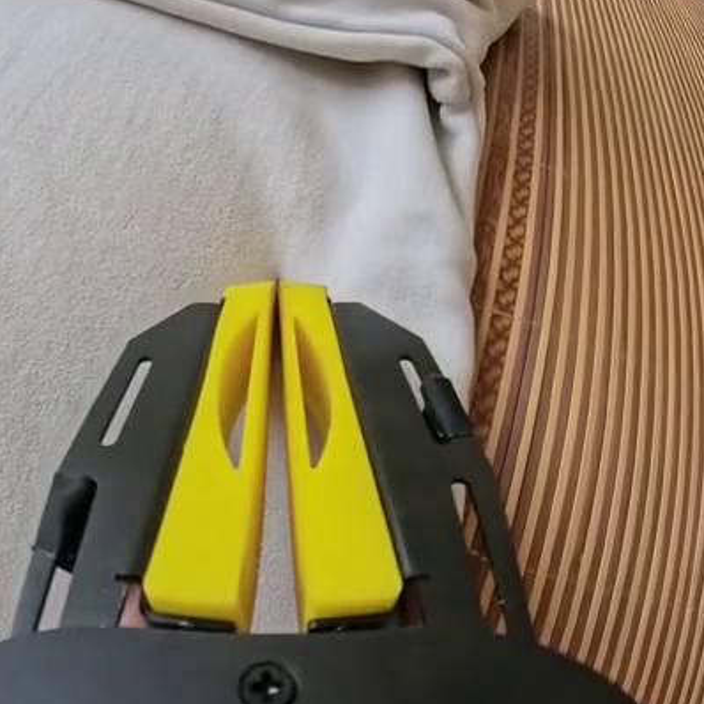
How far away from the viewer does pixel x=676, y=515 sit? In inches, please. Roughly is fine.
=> 7 in
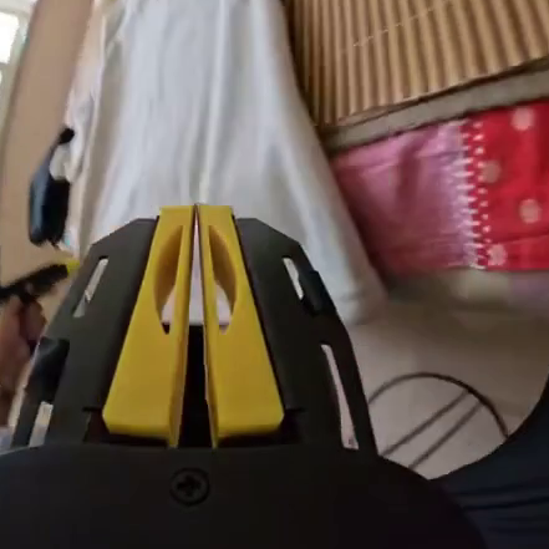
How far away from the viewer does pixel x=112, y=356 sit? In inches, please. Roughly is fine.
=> 3 in
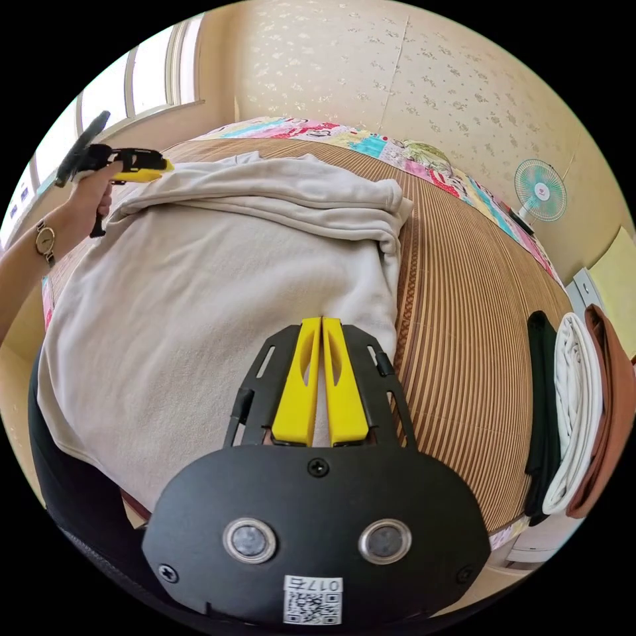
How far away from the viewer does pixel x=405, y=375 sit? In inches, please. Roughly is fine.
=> 6 in
